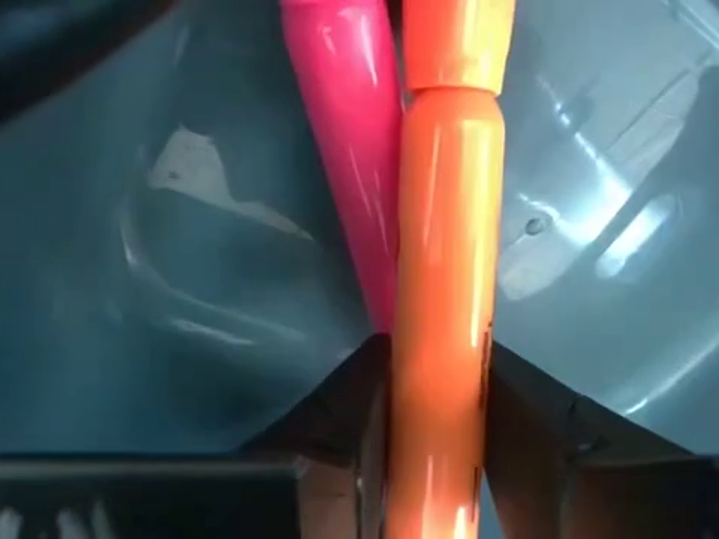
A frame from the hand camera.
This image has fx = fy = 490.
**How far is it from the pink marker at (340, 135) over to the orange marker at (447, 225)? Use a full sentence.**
The distance separating the pink marker at (340, 135) and the orange marker at (447, 225) is roughly 2.6 centimeters.

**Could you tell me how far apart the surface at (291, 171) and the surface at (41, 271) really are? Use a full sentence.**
A string stretched from the surface at (291, 171) to the surface at (41, 271) would measure 6.1 centimeters.

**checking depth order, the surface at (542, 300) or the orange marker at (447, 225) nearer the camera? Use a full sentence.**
The surface at (542, 300) and the orange marker at (447, 225) differ in depth, and the closer of them is the orange marker at (447, 225).

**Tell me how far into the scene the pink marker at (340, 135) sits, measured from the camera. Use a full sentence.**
The distance between the lens and the pink marker at (340, 135) is 8.9 centimeters.

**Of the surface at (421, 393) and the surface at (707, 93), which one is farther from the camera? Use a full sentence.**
Comparing the surface at (421, 393) and the surface at (707, 93), the more distant object is the surface at (707, 93).

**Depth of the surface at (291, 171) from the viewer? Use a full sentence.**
The distance between the lens and the surface at (291, 171) is 10.7 centimeters.

